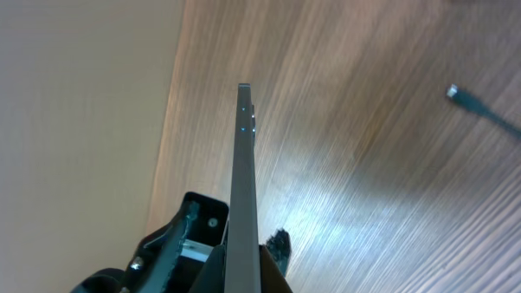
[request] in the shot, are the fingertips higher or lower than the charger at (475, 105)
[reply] lower
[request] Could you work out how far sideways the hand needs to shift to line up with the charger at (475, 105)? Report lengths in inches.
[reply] right 9.0
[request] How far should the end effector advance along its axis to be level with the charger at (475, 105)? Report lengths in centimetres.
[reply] 19.9
